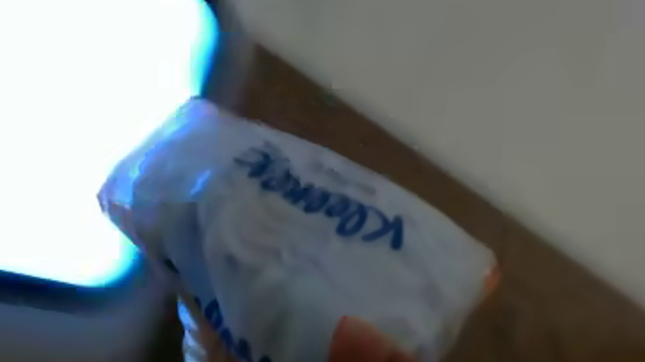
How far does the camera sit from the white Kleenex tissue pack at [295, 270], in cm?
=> 7.4 cm.
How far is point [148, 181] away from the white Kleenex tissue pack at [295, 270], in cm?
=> 2.9 cm.
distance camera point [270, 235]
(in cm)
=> 7.7 cm.
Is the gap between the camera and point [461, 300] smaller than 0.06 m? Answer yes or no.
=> No.
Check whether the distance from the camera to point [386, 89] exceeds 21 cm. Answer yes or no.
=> Yes.
